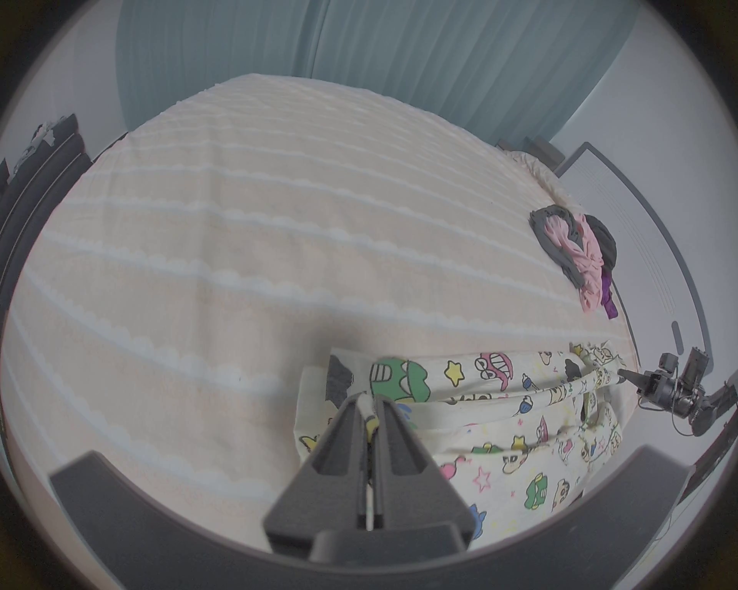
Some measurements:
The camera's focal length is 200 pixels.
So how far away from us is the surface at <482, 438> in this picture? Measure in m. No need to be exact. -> roughly 0.13 m
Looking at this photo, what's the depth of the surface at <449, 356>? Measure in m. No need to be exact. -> roughly 0.18 m
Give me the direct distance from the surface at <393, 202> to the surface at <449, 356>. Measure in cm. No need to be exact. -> roughly 21 cm
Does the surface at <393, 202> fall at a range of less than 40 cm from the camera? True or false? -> true
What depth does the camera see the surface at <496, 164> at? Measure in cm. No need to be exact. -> roughly 61 cm
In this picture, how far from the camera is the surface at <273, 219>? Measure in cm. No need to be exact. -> roughly 19 cm
